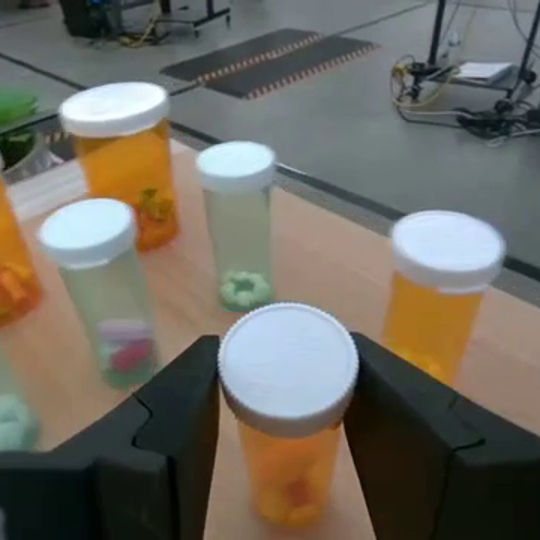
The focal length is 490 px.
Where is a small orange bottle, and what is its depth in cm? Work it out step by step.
Location: (287, 353)
Edges: (226, 400), (339, 425)
Span in the image = √((339 - 226)² + (425 - 400)²) = 116 px
True span ≈ 2.1 cm
Distance = focal length × true span / span in the image = 490 × 2.1 / 116 = 8.9 cm
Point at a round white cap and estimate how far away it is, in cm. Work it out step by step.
Location: (446, 245)
Edges: (393, 251), (504, 251)
Span in the image = 504 - 393 = 111 px
True span ≈ 2.7 cm
Distance = focal length × true span / span in the image = 490 × 2.7 / 111 = 11.9 cm
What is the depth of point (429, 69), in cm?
293.2
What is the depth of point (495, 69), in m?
2.798
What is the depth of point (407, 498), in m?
0.071
